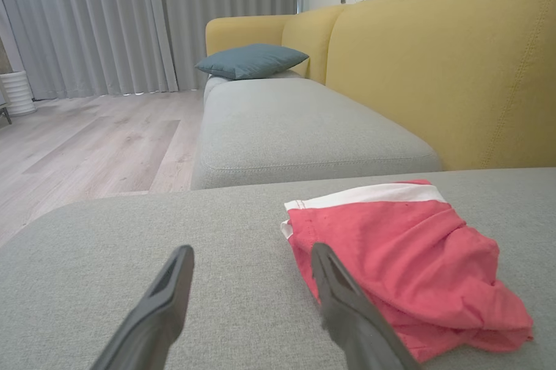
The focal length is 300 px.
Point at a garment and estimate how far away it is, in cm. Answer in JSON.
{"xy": [420, 261], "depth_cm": 22.2}
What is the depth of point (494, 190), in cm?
39.6
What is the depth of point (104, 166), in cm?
156.1
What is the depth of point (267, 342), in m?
0.221
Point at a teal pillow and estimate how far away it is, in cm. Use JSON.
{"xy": [255, 60], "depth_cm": 155.8}
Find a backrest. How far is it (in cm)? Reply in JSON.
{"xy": [502, 72], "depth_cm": 53.9}
